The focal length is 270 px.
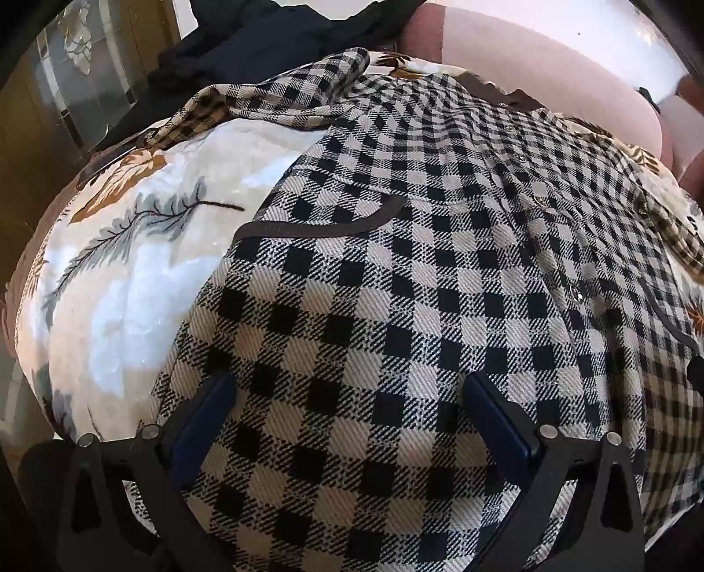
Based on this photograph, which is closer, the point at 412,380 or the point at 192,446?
the point at 192,446

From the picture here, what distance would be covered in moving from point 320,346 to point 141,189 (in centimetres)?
23.3

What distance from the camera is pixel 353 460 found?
0.089 meters

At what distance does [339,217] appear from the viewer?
151 mm

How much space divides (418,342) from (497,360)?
0.127 feet

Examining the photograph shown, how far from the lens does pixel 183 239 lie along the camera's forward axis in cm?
14.6

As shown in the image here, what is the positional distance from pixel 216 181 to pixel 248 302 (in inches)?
4.31

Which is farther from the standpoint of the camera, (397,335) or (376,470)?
(397,335)

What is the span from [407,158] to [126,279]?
0.746 feet

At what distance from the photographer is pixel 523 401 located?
95 millimetres

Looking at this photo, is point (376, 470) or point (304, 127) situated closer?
point (376, 470)

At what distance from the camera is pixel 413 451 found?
9.0 cm

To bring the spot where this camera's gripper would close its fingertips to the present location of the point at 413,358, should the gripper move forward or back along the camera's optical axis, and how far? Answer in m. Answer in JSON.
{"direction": "back", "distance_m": 0.022}

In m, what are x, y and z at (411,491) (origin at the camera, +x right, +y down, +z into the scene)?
(0.023, 0.075, 0.081)

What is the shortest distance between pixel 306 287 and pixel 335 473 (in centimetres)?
8.2

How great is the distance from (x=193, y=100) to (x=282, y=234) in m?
0.220

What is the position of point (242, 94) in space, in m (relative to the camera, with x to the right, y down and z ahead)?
(-0.104, -0.192, 0.192)

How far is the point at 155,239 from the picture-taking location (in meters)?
0.148

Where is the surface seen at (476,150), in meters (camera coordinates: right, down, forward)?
(0.114, -0.130, 0.201)

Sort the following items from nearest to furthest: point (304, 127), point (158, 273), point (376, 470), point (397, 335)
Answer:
point (376, 470) → point (397, 335) → point (158, 273) → point (304, 127)

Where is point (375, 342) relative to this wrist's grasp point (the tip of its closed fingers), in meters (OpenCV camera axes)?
(0.011, -0.014, -0.019)

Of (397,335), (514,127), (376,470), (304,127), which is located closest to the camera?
(376,470)

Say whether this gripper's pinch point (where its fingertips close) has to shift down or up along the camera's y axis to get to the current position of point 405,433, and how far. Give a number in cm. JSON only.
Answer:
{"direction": "down", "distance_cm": 1.9}

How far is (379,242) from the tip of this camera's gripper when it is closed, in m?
0.065

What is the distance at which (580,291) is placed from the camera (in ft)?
0.410

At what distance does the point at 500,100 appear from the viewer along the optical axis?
0.300 m

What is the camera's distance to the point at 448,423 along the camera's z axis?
0.310ft
